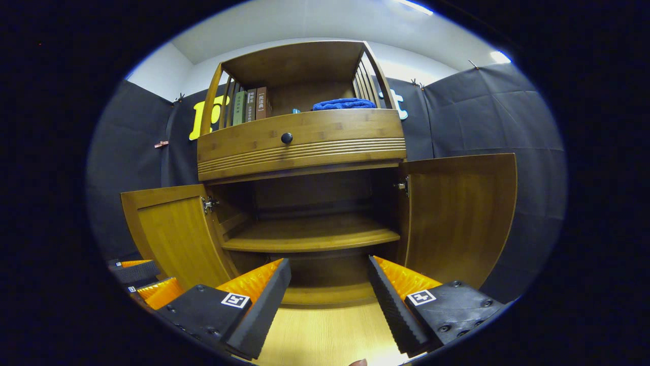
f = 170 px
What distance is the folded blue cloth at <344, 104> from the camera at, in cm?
about 42.8 centimeters
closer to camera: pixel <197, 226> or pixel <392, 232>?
pixel <197, 226>
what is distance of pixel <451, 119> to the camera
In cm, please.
about 76.7 centimeters
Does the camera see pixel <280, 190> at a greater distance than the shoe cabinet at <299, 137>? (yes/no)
yes
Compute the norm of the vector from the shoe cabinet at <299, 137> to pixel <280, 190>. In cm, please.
about 46.1 centimeters
